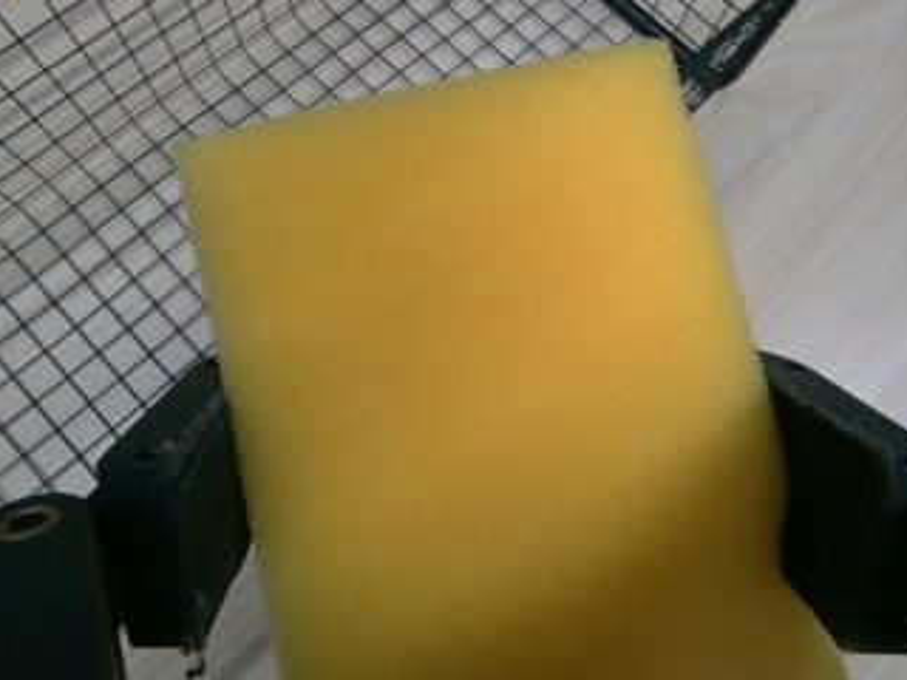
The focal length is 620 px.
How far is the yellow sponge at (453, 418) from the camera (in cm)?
7.9
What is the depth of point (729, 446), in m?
0.077
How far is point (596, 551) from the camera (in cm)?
7.5
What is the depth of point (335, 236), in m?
0.075
